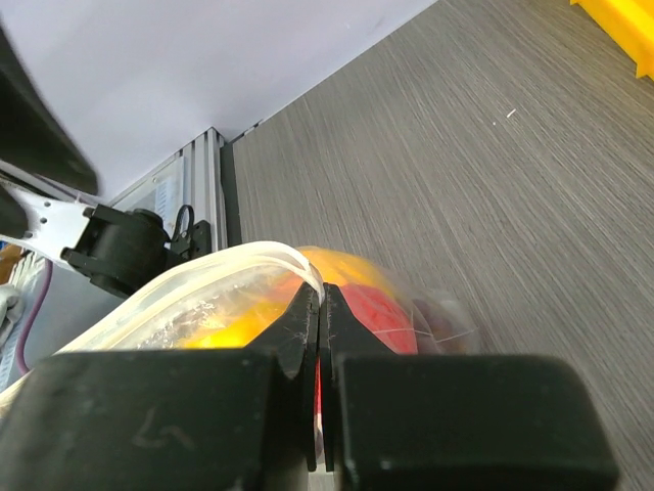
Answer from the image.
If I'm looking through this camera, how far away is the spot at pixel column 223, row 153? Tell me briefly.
About 25.5 inches from the camera.
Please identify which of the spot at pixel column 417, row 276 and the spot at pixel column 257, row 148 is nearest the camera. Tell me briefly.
The spot at pixel column 417, row 276, I think.
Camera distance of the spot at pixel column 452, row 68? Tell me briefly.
Estimated at 17.8 inches.
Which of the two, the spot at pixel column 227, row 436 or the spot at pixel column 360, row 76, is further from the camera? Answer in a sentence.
The spot at pixel column 360, row 76 is the farther one.
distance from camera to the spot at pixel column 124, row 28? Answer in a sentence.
That's 21.4 inches.
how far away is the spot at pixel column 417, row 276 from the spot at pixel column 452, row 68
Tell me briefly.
approx 10.0 inches
